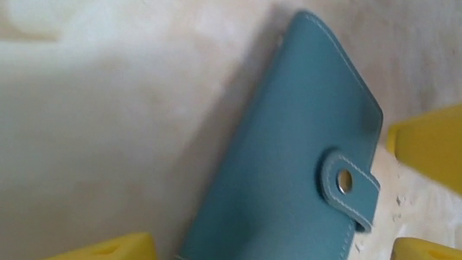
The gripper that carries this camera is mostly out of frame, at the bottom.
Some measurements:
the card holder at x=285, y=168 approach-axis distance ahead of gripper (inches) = 1.3
